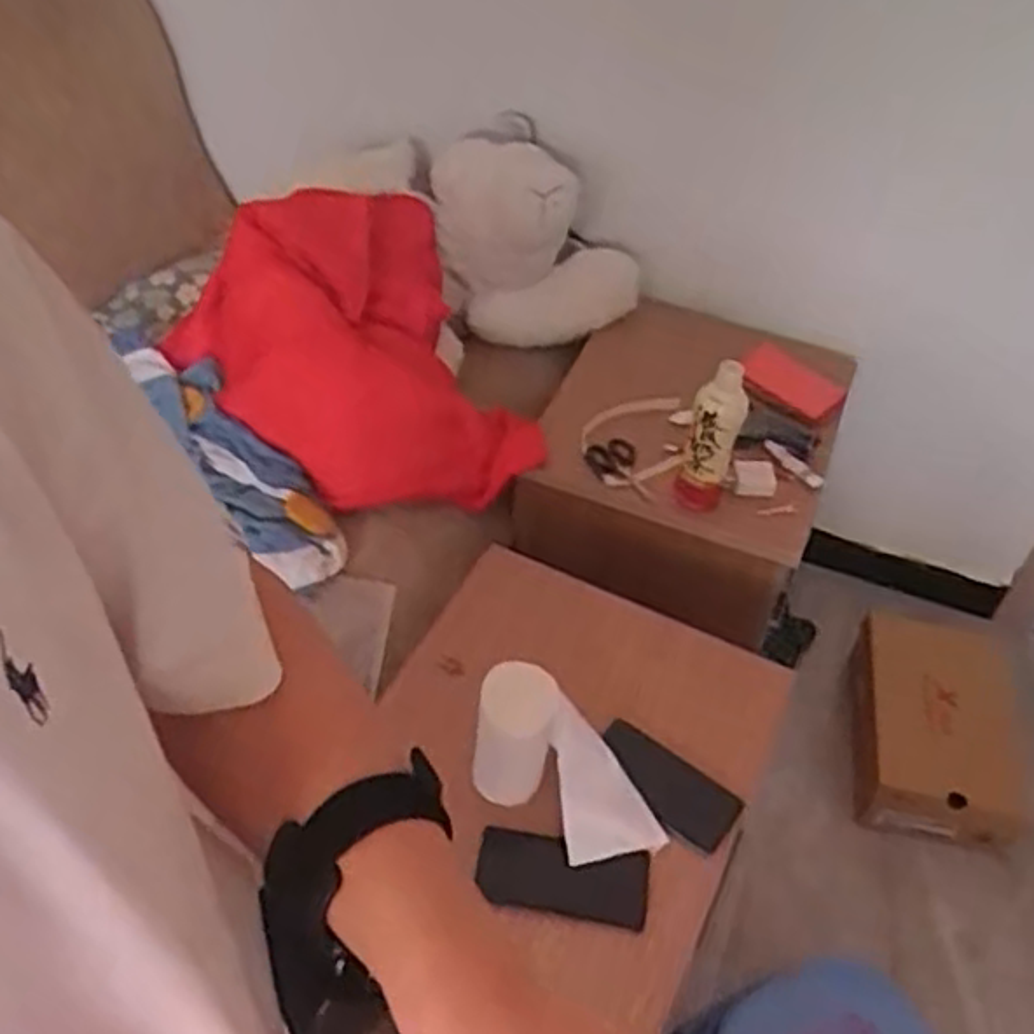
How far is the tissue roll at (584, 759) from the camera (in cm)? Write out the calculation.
Opposite edges: (500, 663), (652, 854)
Real span across the line of sight ≈ 24.7 cm
Apparent span = √((652 − 500)² + (854 − 663)²) = 244 px
Focal length ≈ 1020 px
Depth = focal length × real span / apparent span = 1020 × 24.7 / 244 = 103.3 cm
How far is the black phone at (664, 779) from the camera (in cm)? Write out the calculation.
Opposite edges: (602, 733), (735, 824)
Real span across the line of sight ≈ 17.2 cm
Apparent span = √((735 − 602)² + (824 − 733)²) = 161 px
Depth = focal length × real span / apparent span = 1020 × 17.2 / 161 = 109.0 cm
